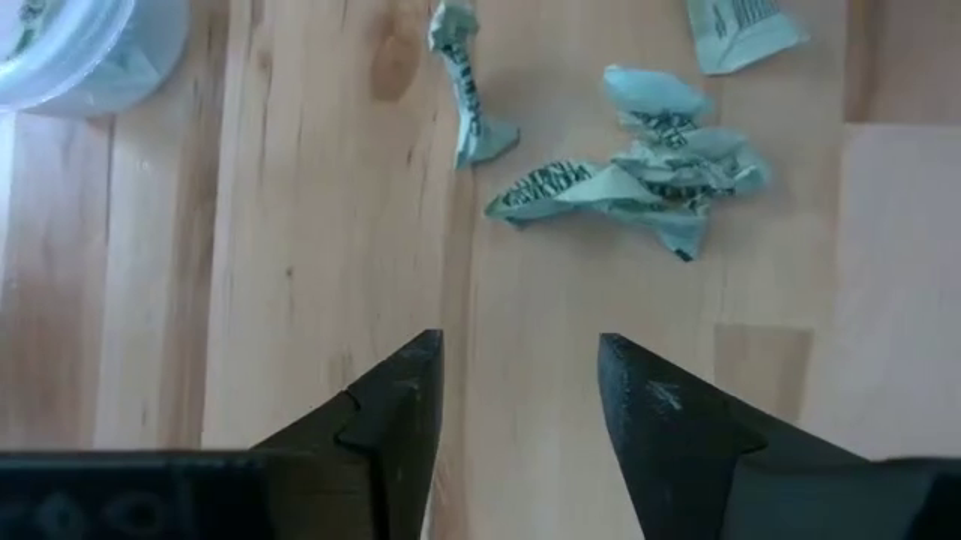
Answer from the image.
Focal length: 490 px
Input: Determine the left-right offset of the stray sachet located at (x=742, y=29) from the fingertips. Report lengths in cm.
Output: right: 7 cm
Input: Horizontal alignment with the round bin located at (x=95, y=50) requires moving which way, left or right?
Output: left
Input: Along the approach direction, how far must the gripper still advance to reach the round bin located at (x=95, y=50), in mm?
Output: 59 mm
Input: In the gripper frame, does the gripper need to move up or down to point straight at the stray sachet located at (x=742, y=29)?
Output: up
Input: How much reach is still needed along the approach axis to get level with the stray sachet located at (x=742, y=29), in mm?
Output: 80 mm
